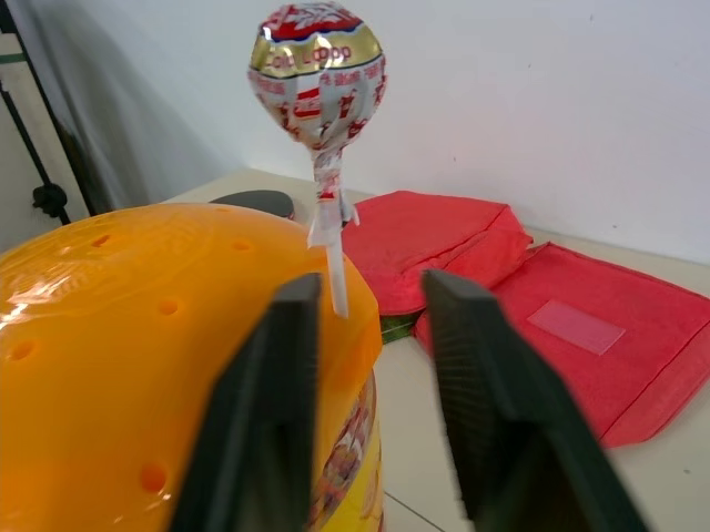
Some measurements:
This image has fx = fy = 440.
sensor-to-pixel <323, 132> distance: 103 millimeters.
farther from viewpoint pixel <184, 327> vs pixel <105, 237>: Pixel <105, 237>.
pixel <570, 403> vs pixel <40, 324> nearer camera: Pixel <570, 403>.
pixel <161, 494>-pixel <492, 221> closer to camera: Pixel <161, 494>.
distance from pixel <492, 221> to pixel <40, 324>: 445 millimeters.
